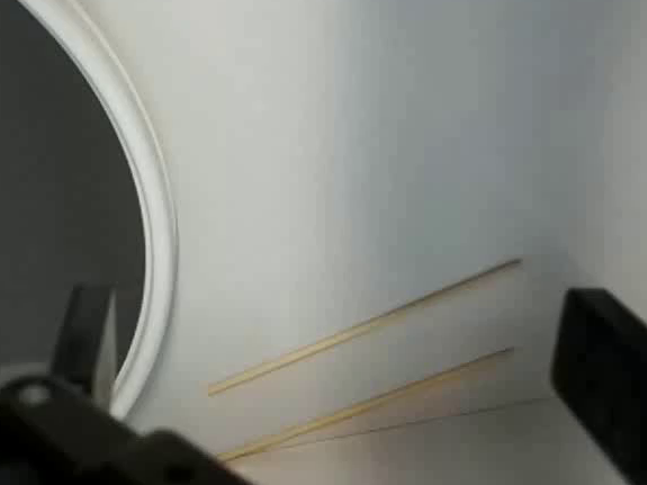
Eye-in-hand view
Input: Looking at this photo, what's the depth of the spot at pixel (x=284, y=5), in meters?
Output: 0.448
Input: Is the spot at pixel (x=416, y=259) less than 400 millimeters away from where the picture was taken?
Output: no
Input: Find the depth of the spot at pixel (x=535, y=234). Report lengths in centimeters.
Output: 55.6
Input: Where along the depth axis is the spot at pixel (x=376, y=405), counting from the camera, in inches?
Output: 23.9
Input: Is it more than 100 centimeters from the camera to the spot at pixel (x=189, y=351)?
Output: no
